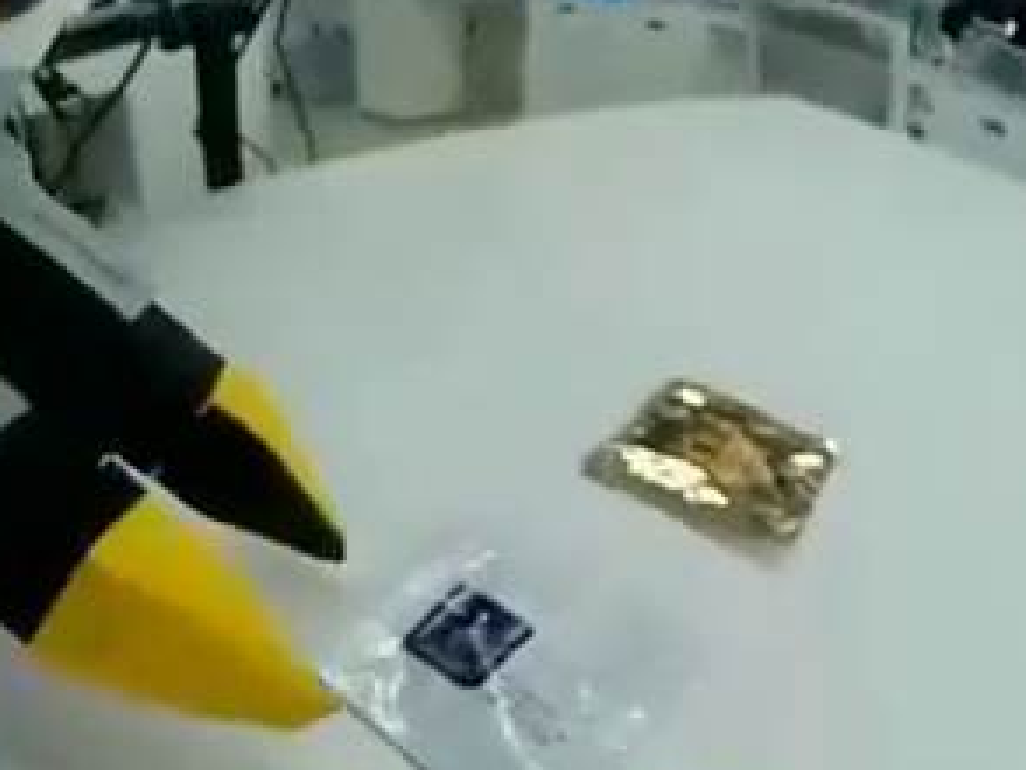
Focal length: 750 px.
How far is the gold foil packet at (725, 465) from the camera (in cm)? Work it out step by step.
Actual size ≈ 6.1 cm
Endpoints: (630, 424), (813, 504)
Size in the image = √((813 − 630)² + (504 − 424)²) = 200 px
Distance = focal length × actual size ÷ size in the image = 750 × 6.1 ÷ 200 = 22.9 cm
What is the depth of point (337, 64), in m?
3.428
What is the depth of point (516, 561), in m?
0.184
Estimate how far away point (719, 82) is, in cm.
195.6
